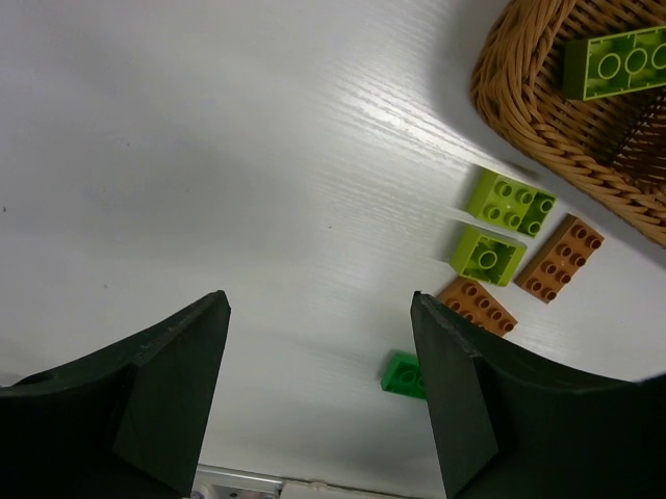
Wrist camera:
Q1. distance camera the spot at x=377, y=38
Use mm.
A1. The spot at x=377, y=38 sits about 230 mm away.

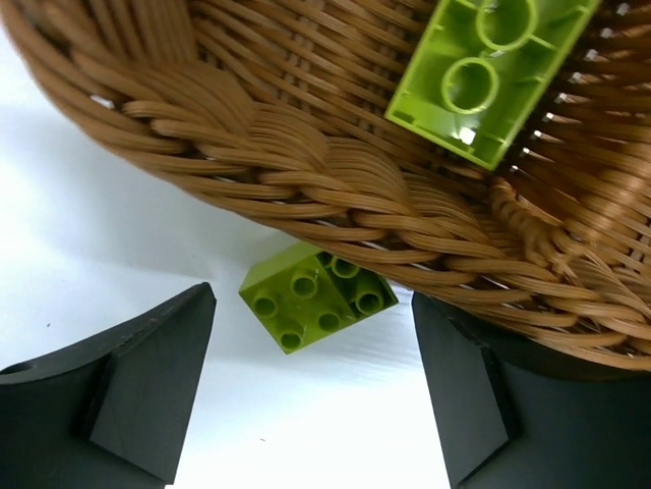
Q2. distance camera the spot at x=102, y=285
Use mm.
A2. The spot at x=102, y=285 sits about 164 mm away.

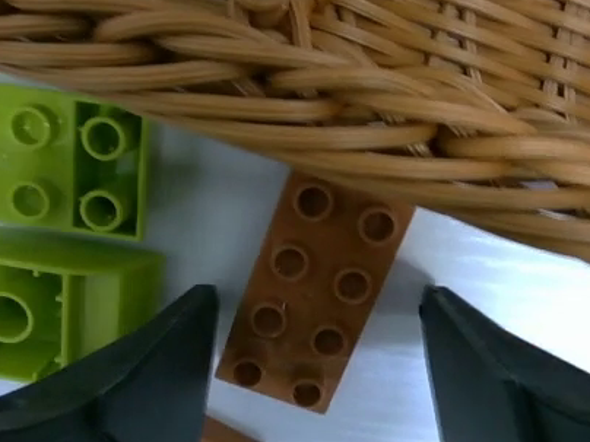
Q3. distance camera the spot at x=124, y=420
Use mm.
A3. The spot at x=124, y=420 sits about 82 mm away.

